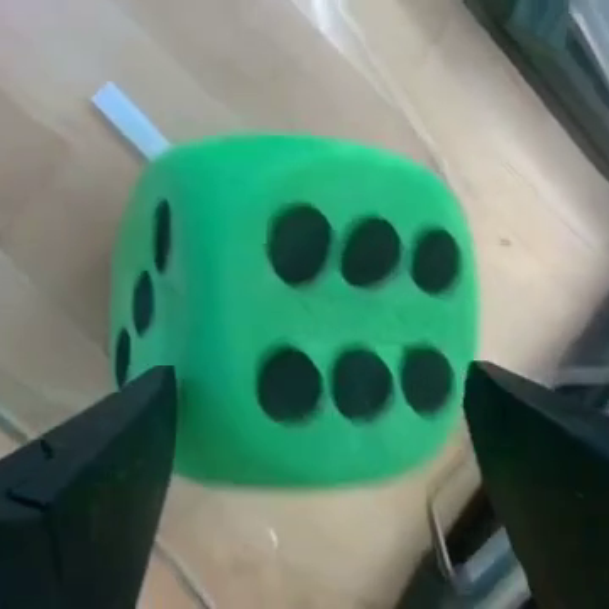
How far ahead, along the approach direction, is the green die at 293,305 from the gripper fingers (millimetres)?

Roughly 13 millimetres.

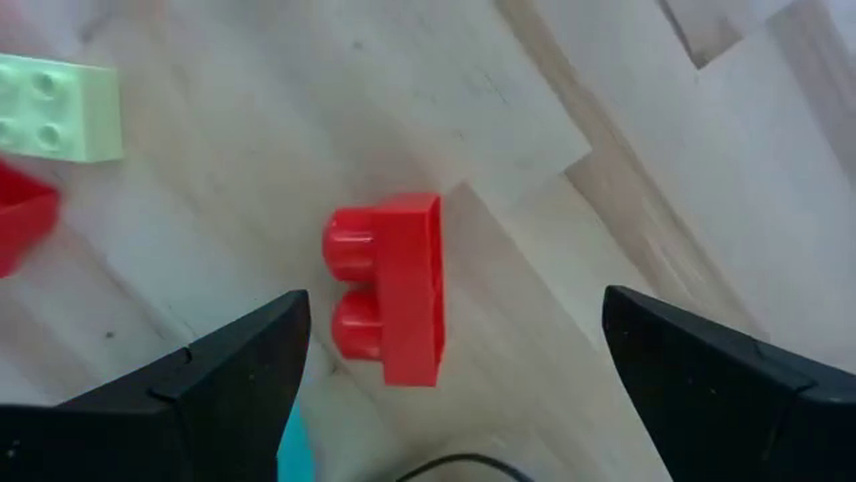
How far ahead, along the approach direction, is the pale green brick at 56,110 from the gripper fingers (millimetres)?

Roughly 50 millimetres.

